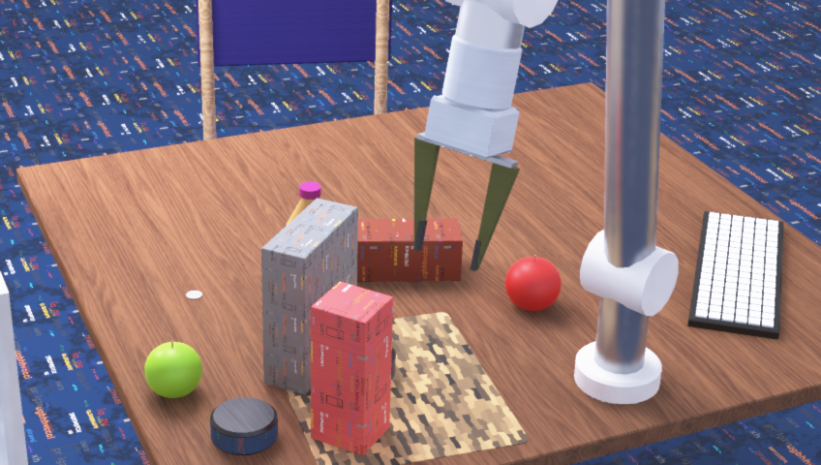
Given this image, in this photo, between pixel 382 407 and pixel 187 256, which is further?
pixel 187 256

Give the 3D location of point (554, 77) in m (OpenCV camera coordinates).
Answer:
(0.481, -0.520, 4.983)

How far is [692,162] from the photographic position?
8.766 feet

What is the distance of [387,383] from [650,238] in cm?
38.1

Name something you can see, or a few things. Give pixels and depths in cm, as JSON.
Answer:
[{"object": "can", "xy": [244, 426], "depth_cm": 186.2}, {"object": "box", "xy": [398, 256], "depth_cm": 224.2}]

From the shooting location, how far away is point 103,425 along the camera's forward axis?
3.169 meters

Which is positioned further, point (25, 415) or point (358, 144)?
point (25, 415)

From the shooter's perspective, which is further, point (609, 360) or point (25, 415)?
point (25, 415)

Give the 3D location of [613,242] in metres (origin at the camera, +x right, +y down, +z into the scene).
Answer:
(0.259, 0.013, 1.903)

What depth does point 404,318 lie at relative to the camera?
7.111ft

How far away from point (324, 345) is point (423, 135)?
360 millimetres

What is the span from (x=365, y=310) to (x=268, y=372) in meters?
0.252

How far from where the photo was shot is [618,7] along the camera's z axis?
5.631ft

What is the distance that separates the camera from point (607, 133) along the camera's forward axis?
182.8 cm

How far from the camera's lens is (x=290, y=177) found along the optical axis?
8.423 ft

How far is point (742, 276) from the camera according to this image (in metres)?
2.274

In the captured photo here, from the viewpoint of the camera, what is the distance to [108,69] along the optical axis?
4925mm

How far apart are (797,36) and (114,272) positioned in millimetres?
3723
